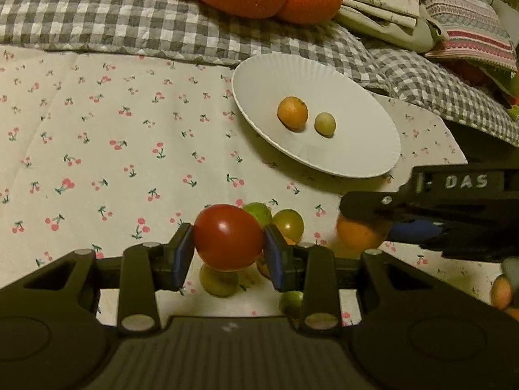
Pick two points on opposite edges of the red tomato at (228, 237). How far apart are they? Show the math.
Real size: about 3.4 cm
Opposite edges: (228, 205), (228, 272)
Size in pixels = 272 - 205 = 67 px
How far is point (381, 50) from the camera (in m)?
0.586
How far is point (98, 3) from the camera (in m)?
0.361
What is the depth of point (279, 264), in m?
0.105
